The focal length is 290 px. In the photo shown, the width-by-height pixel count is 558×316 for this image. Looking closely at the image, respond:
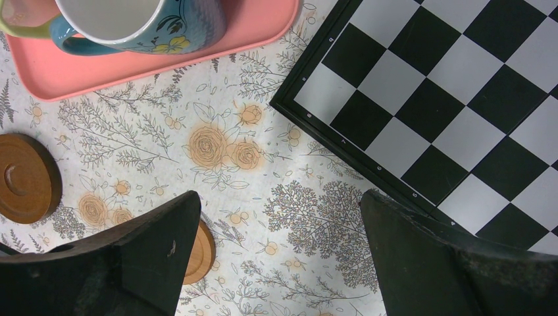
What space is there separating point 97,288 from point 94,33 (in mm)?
162

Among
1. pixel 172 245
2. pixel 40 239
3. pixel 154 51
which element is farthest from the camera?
pixel 40 239

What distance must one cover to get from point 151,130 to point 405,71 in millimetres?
244

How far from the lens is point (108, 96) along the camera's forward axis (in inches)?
11.69

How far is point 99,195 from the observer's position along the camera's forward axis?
1.067 ft

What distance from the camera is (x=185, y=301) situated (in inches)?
12.88

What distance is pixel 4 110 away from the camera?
332 millimetres

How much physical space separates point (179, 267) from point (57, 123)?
0.991ft

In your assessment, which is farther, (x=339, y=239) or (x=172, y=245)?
(x=339, y=239)

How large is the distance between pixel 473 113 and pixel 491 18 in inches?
2.55

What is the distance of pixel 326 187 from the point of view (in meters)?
0.264

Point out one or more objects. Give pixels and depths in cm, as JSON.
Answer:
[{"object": "chessboard", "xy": [460, 99], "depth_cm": 20.6}]

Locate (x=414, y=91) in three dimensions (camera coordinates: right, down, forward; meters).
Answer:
(0.099, -0.053, 0.212)

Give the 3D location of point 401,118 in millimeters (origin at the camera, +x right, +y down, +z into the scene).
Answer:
(92, -33, 218)

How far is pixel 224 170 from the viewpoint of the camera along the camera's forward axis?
0.930ft

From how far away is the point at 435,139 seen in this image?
216 millimetres

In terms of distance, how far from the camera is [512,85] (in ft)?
0.647

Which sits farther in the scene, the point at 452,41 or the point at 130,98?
the point at 130,98
